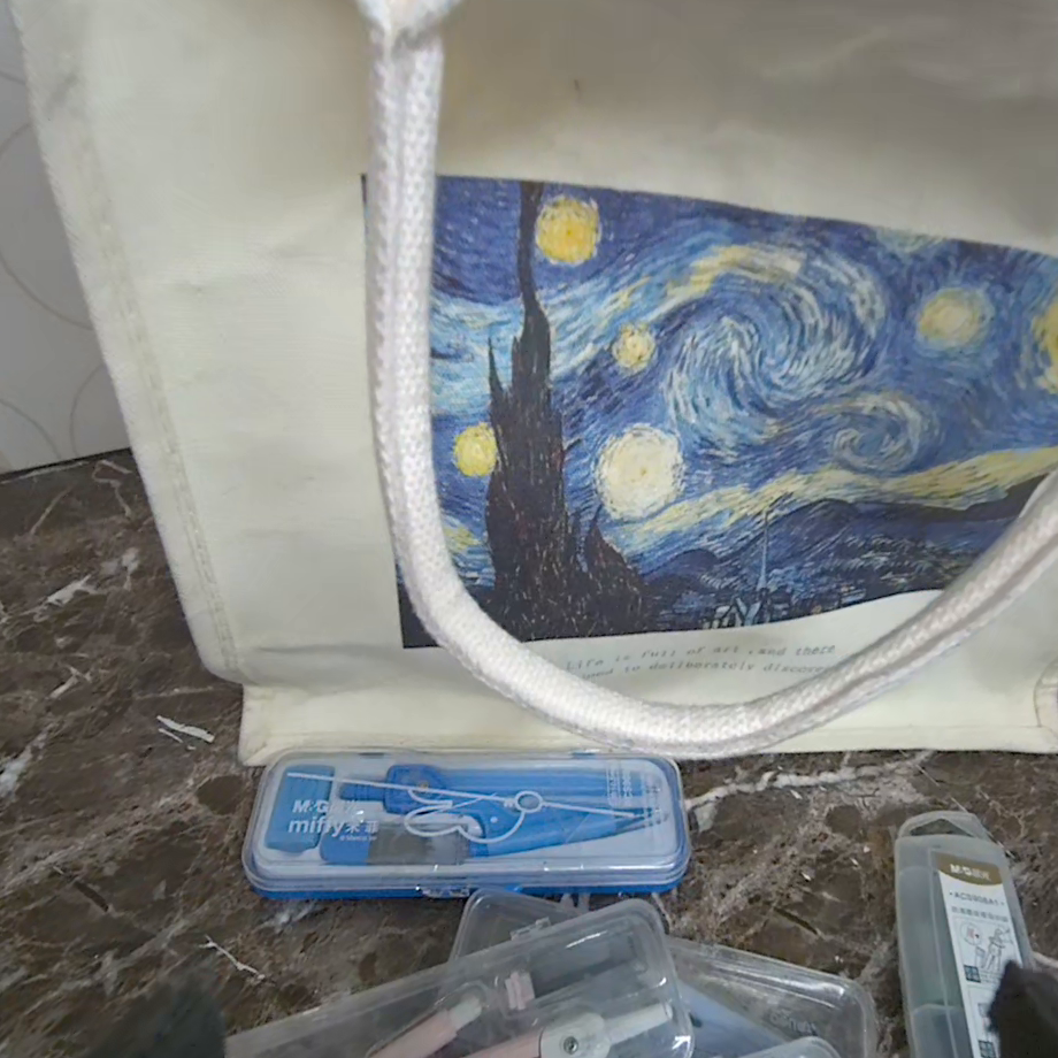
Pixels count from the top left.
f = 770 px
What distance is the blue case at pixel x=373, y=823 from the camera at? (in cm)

Its depth is about 27.5 cm.

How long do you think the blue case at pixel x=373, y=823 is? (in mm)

It comes to about 156 mm.

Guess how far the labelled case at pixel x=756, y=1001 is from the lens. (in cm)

25.3 cm, roughly.

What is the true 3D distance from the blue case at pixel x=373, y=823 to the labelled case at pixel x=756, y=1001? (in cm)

About 14.2 cm, straight-line.

